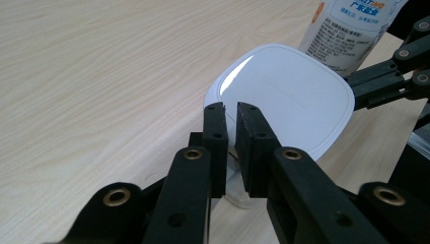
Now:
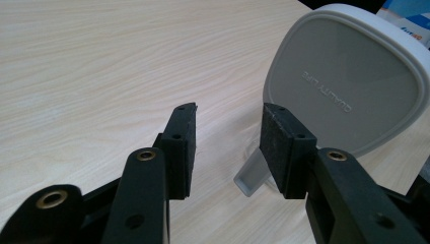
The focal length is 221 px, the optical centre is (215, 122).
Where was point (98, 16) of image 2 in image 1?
[24, 26]
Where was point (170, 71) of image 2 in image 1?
[113, 81]
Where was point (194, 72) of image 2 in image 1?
[141, 77]
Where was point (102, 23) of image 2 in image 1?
[30, 35]
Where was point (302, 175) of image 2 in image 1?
on the gripper
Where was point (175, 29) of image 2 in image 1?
[118, 28]
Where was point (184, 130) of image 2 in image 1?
on the gripper
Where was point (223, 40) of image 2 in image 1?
[175, 30]
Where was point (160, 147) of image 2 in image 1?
on the gripper
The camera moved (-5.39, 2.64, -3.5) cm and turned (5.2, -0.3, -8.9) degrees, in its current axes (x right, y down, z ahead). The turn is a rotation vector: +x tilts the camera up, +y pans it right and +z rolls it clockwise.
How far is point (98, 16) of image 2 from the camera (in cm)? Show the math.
Match in image 1: (24, 26)
Lens distortion: small
With the camera's turn undone = (24, 26) rotated by (-5.2, 0.3, 8.9) degrees = (48, 23)
Parallax in x = 48 - 98 = -50 px
Pixels from centre = 48 - 215 = -167 px
Depth = (focal length × move right - pixels from centre × move ahead) / parallax = (221 × (-5.39) - (-167) × (-3.5)) / (-50) = (-1191.19 - 584.5) / (-50) = -1775.69 / (-50) = 35.5 cm
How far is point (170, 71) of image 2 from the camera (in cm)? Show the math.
Match in image 1: (113, 81)
Lens distortion: small
With the camera's turn undone = (113, 81) rotated by (-5.2, 0.3, 8.9) degrees = (122, 87)
Parallax in x = 122 - 170 = -48 px
Pixels from centre = 122 - 215 = -93 px
Depth = (focal length × move right - pixels from centre × move ahead) / parallax = (221 × (-5.39) - (-93) × (-3.5)) / (-48) = (-1191.19 - 325.5) / (-48) = -1516.69 / (-48) = 31.6 cm
